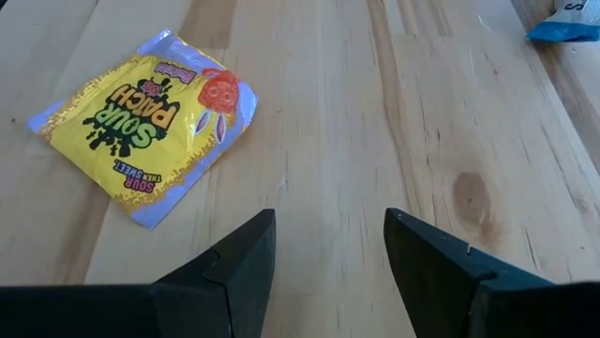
Operator: Give me the depth of the packet near x=146, y=126.
Robot: 12.5 cm or so.
Operator: Would the packet near x=146, y=126 go between two walls 3 cm apart? Return a boolean.
Robot: false
